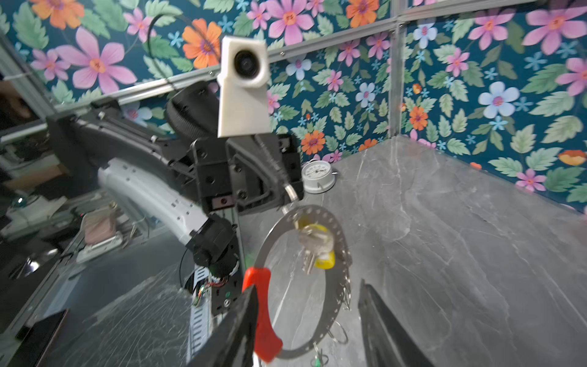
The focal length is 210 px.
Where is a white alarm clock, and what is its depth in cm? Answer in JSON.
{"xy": [319, 175], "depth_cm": 67.4}
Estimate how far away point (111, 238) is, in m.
0.663
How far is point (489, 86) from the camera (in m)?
0.550
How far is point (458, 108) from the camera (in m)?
0.646
